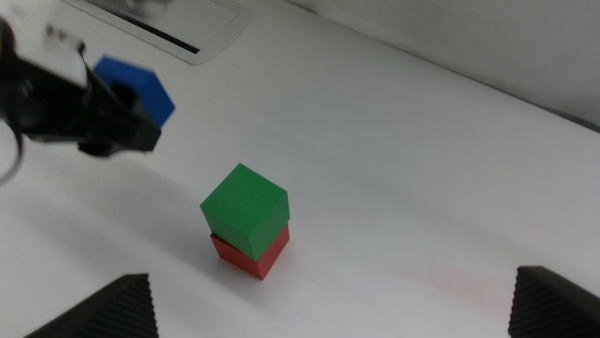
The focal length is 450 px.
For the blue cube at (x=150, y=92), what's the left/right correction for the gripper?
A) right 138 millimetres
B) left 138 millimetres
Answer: B)
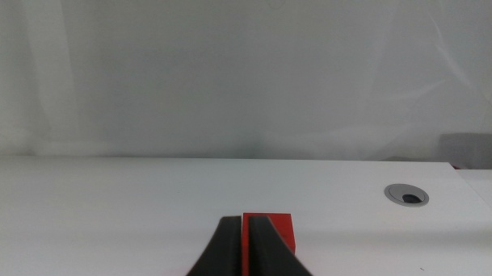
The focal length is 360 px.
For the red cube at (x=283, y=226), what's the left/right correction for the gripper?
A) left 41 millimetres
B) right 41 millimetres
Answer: B)
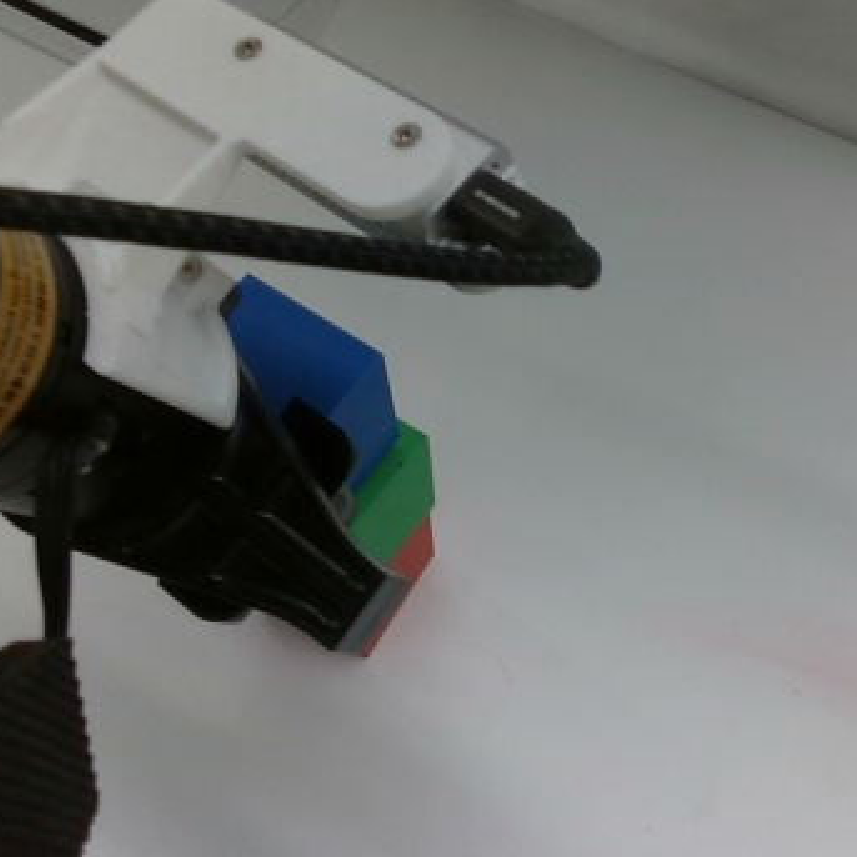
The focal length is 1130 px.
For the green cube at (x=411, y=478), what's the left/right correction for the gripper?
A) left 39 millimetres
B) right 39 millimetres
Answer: A)
